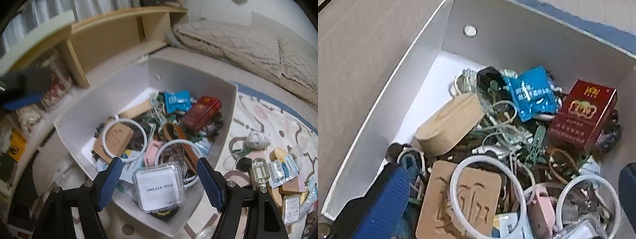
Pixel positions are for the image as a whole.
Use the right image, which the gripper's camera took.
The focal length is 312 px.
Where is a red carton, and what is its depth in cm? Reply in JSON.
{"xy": [583, 115], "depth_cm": 35.5}
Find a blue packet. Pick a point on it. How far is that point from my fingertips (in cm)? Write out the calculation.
Where the fingertips would meet: pixel (511, 166), depth ≈ 13.1 cm
Blue packet: pixel (532, 92), depth ≈ 37.4 cm
Ahead = object depth − fingertip depth = 37.4 − 13.1 = 24.3 cm
Right of the fingertips ≈ 2.6 cm
Down from the fingertips ≈ -2.6 cm
Straight-line distance = √(ahead² + right² + down²) = √(24.3² + 2.6² + (-2.6)²) = 24.6 cm
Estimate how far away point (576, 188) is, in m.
0.290
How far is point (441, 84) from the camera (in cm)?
39.6
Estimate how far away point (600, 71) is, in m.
0.408
